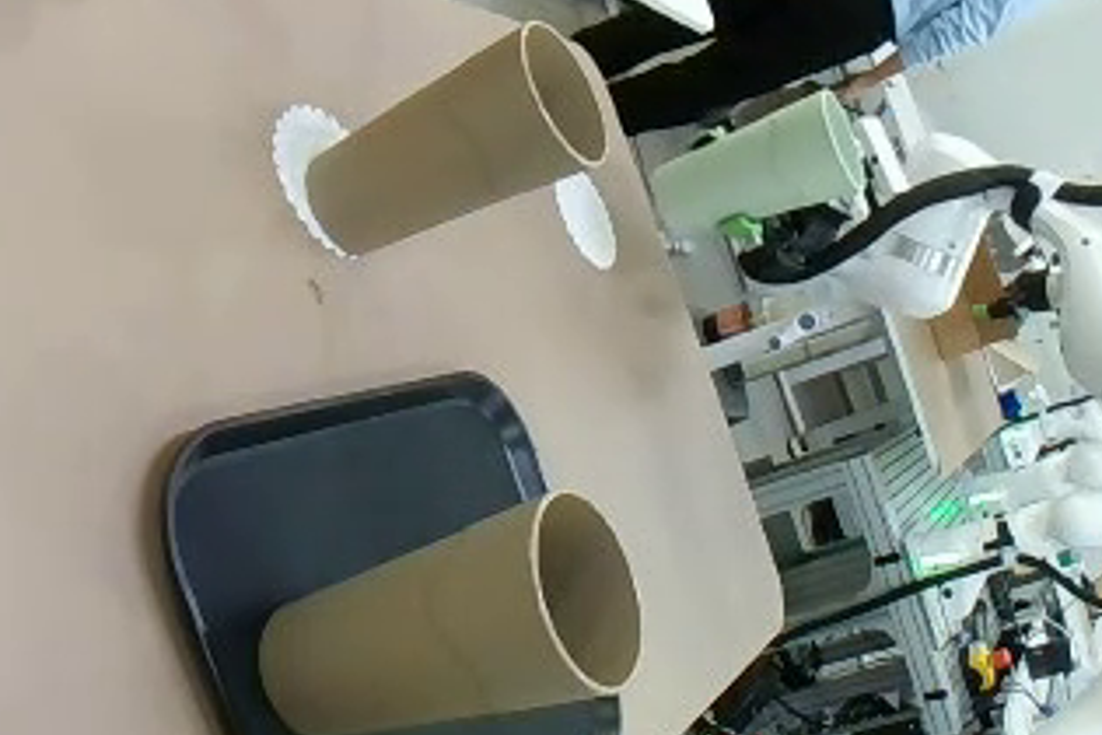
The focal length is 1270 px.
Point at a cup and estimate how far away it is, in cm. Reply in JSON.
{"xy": [505, 617], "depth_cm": 48.8}
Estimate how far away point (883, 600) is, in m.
2.526
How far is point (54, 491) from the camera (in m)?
0.476
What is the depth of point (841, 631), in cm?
294.3
